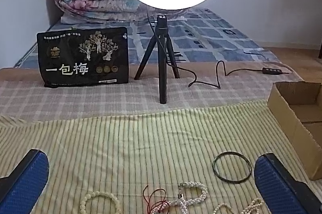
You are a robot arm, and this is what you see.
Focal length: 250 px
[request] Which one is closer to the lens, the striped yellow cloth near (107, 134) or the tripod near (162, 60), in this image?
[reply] That would be the striped yellow cloth.
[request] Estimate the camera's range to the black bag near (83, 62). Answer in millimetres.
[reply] I'd say 621 millimetres.
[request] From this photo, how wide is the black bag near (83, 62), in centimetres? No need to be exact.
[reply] About 15 centimetres, judging by the image.
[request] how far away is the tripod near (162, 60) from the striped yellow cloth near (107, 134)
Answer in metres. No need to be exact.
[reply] Somewhere around 0.22 metres.
